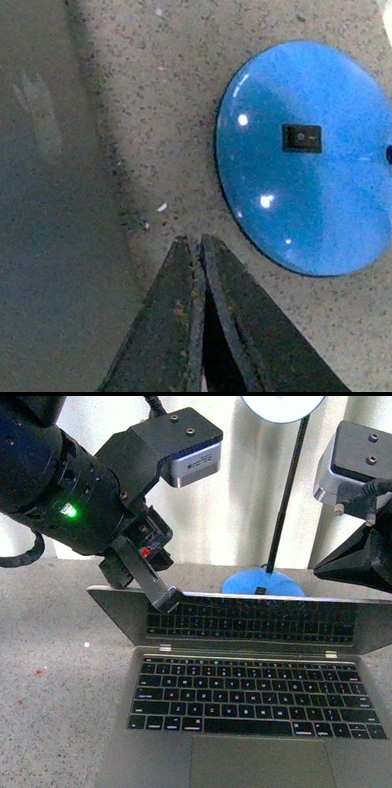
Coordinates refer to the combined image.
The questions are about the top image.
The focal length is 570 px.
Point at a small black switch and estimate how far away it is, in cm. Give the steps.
Pixel: (302, 137)
Edges: (282, 139), (321, 139)
Apparent size = 321 - 282 = 39 px
Real size ≈ 2.1 cm
Depth = focal length * real size / apparent size = 570 * 2.1 / 39 = 30.7 cm
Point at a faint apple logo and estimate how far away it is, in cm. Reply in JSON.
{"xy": [39, 110], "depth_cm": 20.3}
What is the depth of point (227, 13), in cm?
34.2
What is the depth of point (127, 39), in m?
0.308
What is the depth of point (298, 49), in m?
0.343
